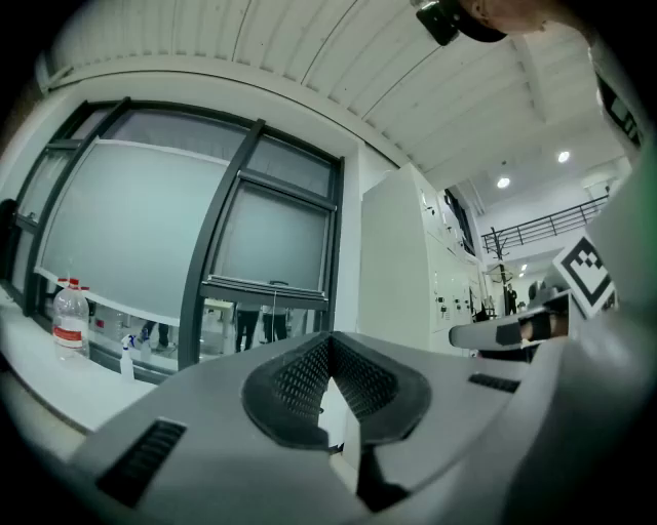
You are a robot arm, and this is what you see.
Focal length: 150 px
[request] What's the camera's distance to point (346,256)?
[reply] 112.3 cm
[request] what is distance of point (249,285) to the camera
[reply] 88.3 cm
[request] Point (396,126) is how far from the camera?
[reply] 138.5 cm
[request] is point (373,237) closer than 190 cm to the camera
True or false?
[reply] true
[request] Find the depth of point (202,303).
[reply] 77.2 cm
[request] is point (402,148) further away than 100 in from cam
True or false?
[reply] false
